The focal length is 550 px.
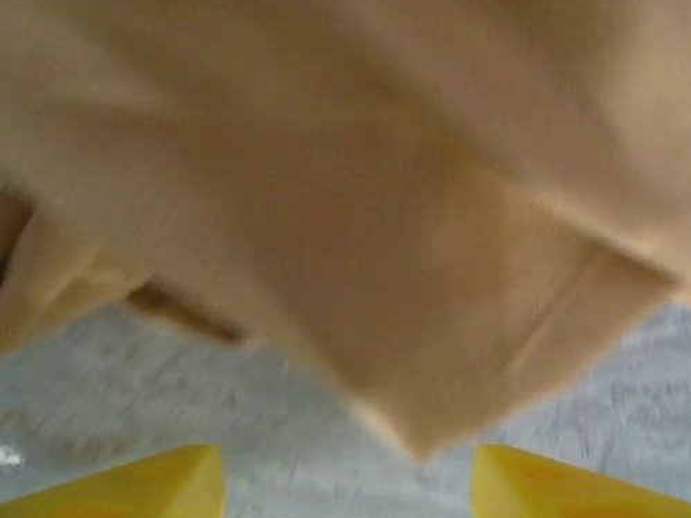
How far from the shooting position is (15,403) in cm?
9.0

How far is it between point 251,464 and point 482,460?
4.5cm

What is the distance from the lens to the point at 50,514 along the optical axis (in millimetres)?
67

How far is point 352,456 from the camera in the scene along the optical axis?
0.111m

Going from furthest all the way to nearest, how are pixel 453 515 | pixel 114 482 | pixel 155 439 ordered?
pixel 453 515 → pixel 155 439 → pixel 114 482

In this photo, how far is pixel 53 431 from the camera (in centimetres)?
9.3

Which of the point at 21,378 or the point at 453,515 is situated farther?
the point at 453,515

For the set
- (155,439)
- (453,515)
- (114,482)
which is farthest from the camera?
(453,515)

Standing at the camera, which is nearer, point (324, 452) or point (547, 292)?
point (547, 292)

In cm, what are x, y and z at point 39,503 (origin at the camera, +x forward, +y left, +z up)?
(6.9, 4.0, -3.2)

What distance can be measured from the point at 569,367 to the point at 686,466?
8.1cm

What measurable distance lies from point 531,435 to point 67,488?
95 mm

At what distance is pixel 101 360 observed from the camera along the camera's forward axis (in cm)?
9.3

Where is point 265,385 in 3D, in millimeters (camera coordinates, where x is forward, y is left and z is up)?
(102, 15, -24)

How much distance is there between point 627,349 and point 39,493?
0.396 feet

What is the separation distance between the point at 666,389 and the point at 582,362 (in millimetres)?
61

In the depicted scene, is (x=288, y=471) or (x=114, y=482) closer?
(x=114, y=482)

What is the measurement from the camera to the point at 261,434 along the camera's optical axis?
0.341 ft

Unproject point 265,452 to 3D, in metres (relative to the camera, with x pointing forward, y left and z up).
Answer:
(0.105, 0.016, -0.038)

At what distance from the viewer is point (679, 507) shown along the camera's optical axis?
0.068 meters

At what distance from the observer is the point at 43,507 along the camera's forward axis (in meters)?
0.068

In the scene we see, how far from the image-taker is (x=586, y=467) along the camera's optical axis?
130 millimetres
